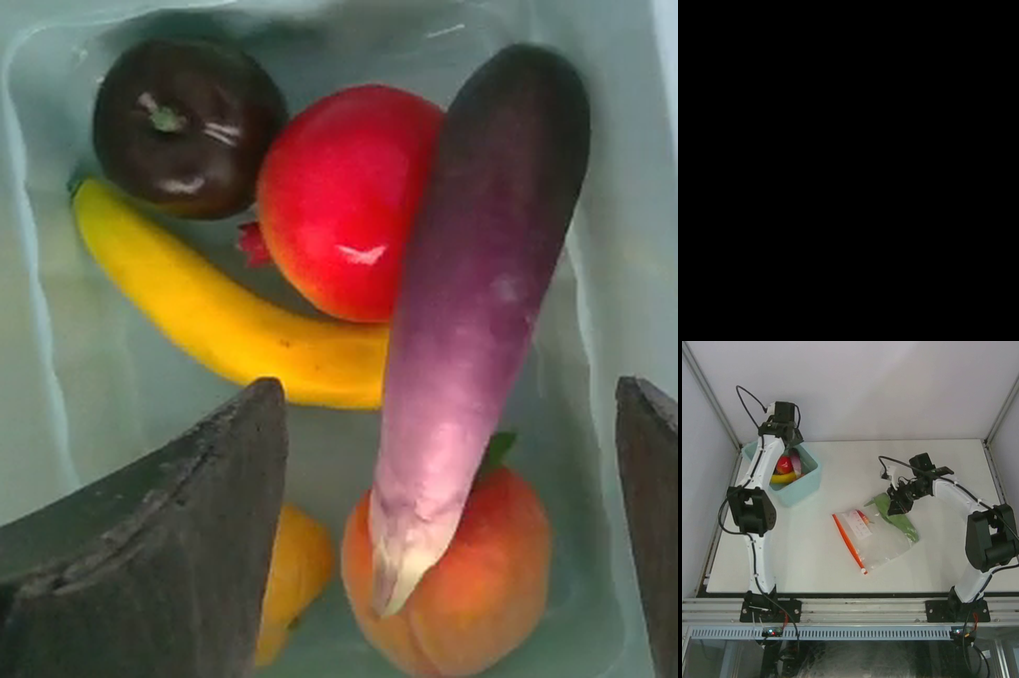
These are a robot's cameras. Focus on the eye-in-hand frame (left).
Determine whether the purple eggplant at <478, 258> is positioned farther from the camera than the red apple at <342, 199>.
Nope
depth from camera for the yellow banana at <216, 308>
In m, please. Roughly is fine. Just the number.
0.29
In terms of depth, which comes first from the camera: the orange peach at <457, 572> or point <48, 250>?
orange peach at <457, 572>
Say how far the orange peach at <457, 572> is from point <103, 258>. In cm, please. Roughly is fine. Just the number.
16
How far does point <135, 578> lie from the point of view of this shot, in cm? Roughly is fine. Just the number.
8
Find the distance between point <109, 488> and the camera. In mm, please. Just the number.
101
